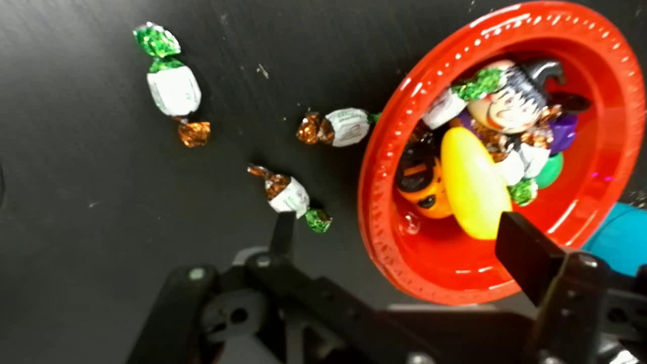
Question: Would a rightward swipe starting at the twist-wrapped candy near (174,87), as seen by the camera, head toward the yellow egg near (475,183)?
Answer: Yes.

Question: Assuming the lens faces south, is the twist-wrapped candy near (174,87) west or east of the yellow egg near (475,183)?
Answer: East.

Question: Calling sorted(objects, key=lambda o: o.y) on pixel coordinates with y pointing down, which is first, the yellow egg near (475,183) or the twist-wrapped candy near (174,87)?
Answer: The twist-wrapped candy.

